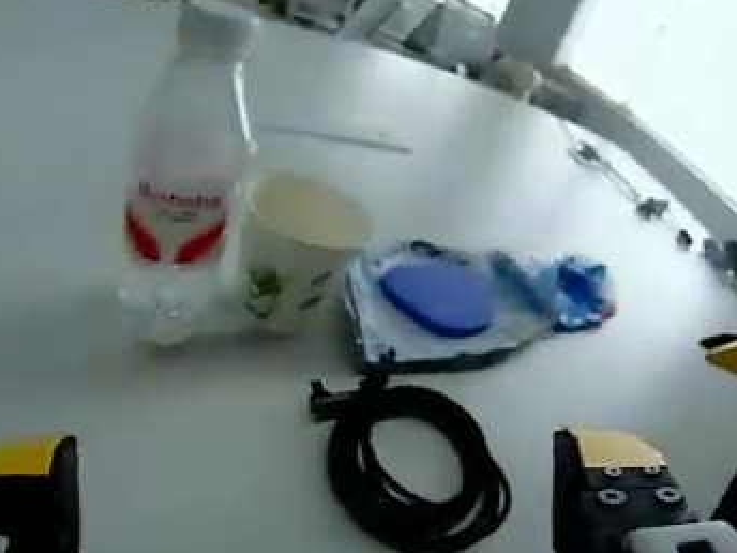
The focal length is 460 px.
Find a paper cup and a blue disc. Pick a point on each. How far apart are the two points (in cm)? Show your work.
Paper cup: pixel (305, 221), depth ~ 28.1 cm
Blue disc: pixel (442, 296), depth ~ 34.3 cm
Offset in the image plane ~ 12.0 cm
Depth offset = 34.3 - 28.1 = 6.2 cm
Total distance = sqrt(offset in the image plane**2 + depth offset**2) = sqrt(12.0**2 + 6.2**2) = 13.5 cm
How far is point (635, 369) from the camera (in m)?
0.38
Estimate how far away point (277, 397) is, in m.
0.24
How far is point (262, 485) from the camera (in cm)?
19.9
